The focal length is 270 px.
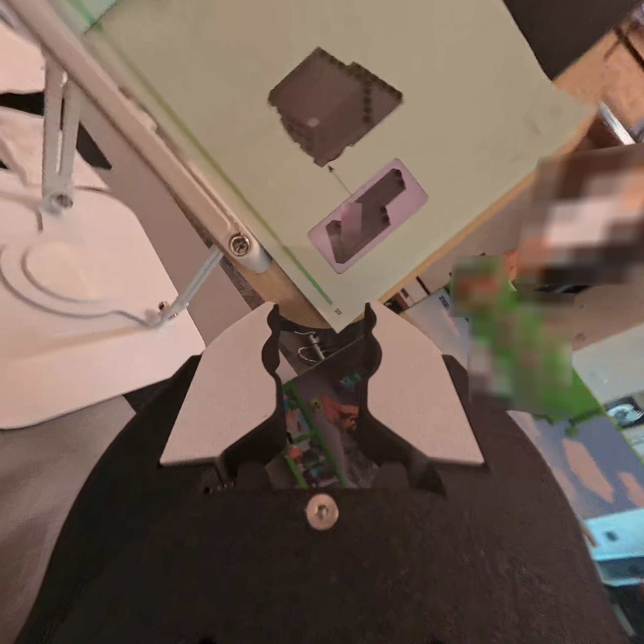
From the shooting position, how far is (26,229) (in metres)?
0.23

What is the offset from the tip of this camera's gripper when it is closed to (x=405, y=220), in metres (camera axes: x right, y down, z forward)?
(0.046, -0.048, 0.006)

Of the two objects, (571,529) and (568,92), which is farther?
(568,92)

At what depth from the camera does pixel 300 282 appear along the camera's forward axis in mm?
151

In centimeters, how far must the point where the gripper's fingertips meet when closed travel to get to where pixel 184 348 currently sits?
19.5

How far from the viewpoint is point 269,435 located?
7.1cm

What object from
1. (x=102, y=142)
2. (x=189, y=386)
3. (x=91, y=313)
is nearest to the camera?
(x=189, y=386)

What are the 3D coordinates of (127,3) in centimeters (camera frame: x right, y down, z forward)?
(-9.3, -15.3, 13.0)

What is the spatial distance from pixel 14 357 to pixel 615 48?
5042mm

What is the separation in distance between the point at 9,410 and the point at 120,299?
0.369 feet

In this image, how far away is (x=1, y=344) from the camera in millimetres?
178

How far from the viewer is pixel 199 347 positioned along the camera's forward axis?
28.7 cm

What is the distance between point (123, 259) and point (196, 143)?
7.77 inches

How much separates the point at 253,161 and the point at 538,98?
155 millimetres

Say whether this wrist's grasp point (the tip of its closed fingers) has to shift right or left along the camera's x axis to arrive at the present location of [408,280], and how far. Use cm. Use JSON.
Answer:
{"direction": "right", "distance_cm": 5.1}

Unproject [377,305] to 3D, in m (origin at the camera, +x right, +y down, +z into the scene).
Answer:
(0.025, -0.007, 0.121)

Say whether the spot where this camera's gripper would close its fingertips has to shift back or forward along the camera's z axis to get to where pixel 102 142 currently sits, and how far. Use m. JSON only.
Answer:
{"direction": "forward", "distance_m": 0.207}

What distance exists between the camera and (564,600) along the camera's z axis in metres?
0.04

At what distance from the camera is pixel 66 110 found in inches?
7.52

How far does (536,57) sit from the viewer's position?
144mm

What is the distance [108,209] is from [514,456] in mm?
394

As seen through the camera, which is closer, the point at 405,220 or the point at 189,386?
the point at 189,386

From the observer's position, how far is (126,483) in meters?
0.06

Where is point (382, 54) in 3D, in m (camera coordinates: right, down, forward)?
(0.031, -0.136, 0.138)

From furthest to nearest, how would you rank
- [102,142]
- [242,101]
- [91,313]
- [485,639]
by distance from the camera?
[102,142], [91,313], [242,101], [485,639]

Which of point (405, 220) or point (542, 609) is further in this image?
point (405, 220)

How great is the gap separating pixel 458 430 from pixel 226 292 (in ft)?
1.15
